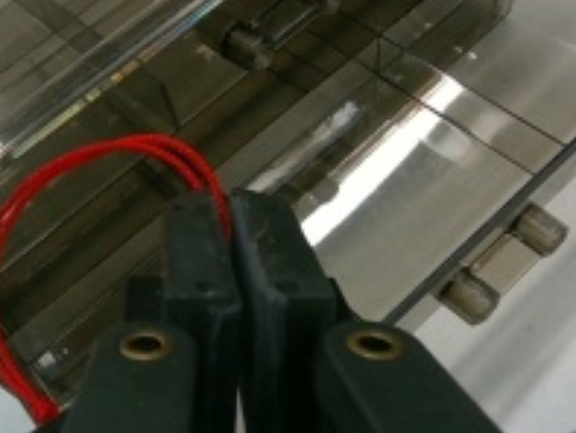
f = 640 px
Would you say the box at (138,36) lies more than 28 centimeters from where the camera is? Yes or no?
No
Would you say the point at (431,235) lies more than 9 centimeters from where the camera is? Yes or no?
Yes
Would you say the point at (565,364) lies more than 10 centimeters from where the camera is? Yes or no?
Yes
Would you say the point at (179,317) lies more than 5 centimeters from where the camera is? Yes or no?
Yes
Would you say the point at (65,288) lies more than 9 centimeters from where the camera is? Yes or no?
Yes
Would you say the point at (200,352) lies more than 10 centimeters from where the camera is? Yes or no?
No
